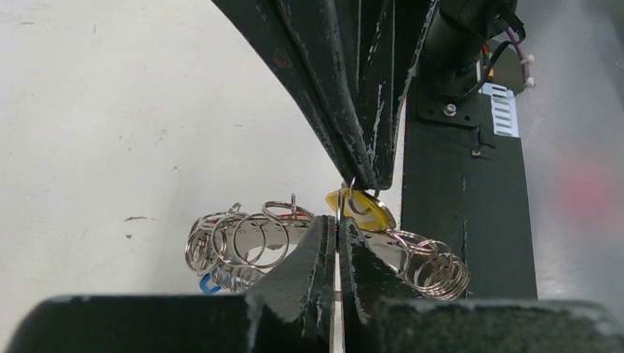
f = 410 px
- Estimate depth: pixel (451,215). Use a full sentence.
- The camera sees pixel (451,215) at a depth of 0.376m.
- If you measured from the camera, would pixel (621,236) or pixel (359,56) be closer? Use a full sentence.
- In the comparison between pixel (621,236) and pixel (359,56), the closer to the camera is pixel (359,56).
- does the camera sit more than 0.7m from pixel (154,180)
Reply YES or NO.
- NO
